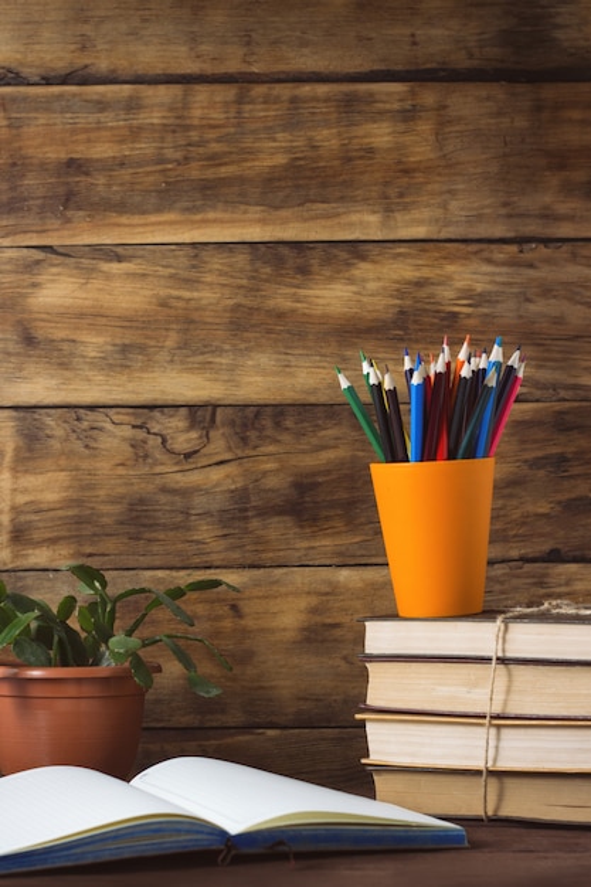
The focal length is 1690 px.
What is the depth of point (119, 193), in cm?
136.4
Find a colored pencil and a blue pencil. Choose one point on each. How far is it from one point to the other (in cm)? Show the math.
Colored pencil: at (435, 410), depth: about 117.8 cm
Blue pencil: at (417, 413), depth: about 117.0 cm
Difference across the image: about 1.4 cm
Depth difference = 117.8 - 117.0 = 0.8 cm
Distance = sqrt(difference across the image^2 + depth difference^2) = sqrt(1.4^2 + 0.8^2) = 1.6 cm
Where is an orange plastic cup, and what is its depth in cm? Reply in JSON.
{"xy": [435, 533], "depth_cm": 117.7}
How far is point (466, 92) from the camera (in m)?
1.365
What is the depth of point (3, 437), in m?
1.359
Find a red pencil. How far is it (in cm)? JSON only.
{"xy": [506, 408], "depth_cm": 119.8}
